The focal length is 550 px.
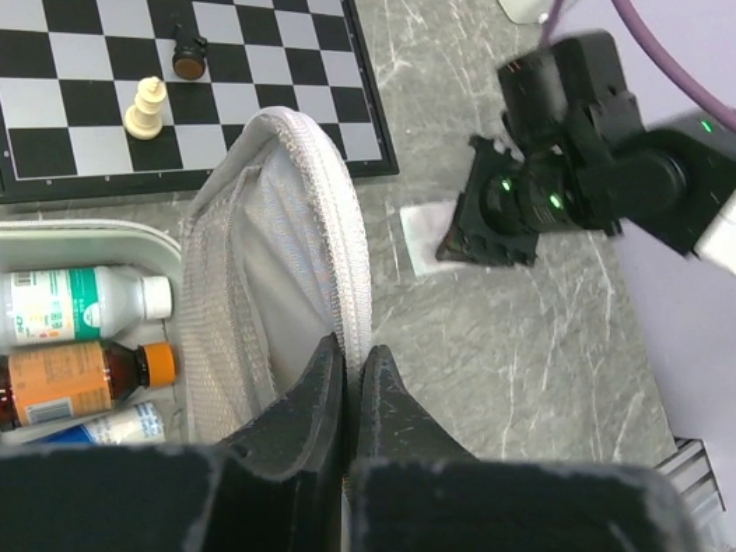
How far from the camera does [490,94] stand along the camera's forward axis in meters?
0.628

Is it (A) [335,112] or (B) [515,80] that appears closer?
(B) [515,80]

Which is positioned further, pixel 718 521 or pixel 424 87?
pixel 718 521

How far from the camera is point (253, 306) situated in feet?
0.617

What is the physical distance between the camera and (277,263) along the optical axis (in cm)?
17.1

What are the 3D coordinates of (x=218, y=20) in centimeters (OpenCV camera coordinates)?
(-12.2, -21.0, 45.5)

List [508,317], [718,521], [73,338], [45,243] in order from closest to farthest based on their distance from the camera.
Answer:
[45,243] < [73,338] < [508,317] < [718,521]

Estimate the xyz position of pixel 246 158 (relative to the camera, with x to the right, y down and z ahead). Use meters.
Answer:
(-0.039, -0.038, 0.177)

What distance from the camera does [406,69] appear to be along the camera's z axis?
1.880 ft

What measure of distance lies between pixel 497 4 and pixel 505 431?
506 mm

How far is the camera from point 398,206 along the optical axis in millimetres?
529

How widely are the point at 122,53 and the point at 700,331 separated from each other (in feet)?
2.215

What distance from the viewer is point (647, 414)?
642mm

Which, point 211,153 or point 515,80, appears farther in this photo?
point 211,153

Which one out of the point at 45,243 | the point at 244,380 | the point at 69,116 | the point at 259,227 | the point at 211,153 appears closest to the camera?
the point at 259,227

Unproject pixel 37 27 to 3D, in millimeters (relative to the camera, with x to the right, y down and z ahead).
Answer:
(-229, -172, 386)

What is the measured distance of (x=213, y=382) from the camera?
218 mm

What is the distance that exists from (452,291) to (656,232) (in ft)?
0.836

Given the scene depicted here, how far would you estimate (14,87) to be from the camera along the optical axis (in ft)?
1.217

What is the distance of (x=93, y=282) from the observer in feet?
1.113

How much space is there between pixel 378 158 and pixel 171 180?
18.6cm

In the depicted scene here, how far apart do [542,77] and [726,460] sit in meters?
0.586

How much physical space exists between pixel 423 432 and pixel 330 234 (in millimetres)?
59
